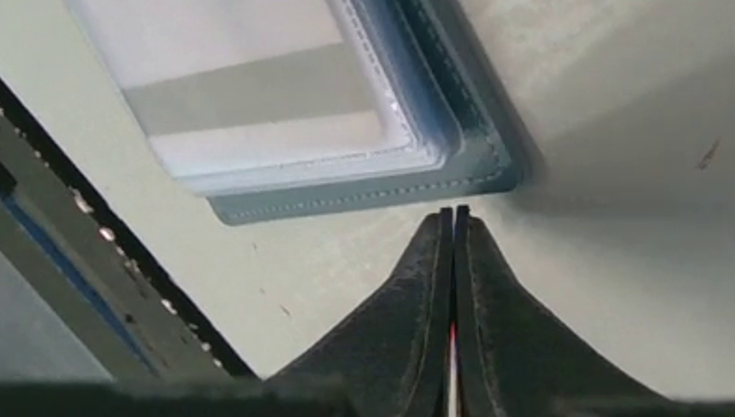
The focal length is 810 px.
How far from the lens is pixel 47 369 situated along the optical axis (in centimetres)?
49.3

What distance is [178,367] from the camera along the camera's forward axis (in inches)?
13.29

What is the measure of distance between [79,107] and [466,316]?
188 millimetres

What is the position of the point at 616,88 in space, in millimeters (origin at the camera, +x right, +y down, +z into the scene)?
(38, -18, 118)

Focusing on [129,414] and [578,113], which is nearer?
[129,414]

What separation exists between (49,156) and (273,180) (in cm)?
14.3

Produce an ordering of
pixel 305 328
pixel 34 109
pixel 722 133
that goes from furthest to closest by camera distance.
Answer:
pixel 34 109
pixel 305 328
pixel 722 133

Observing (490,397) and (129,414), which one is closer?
(129,414)

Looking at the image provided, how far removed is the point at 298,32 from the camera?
0.467ft

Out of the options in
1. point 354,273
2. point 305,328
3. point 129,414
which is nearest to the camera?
point 129,414

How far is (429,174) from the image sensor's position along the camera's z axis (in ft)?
0.483

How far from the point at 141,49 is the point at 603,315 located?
113 mm

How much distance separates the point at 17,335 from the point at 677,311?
0.434m

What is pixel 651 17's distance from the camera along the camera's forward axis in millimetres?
106

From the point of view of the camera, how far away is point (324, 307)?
0.746 feet

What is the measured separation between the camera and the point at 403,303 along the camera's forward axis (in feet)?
0.330

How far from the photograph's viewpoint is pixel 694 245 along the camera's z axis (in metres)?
0.126

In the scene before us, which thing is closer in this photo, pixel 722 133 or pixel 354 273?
pixel 722 133

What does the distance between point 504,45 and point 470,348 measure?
58mm

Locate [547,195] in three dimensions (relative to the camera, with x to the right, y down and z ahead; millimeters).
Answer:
(32, -2, 142)

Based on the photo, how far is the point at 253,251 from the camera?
0.234m

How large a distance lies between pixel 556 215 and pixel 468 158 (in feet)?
0.065

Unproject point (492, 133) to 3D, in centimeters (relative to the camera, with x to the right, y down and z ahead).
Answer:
(2.2, -1.3, 13.7)
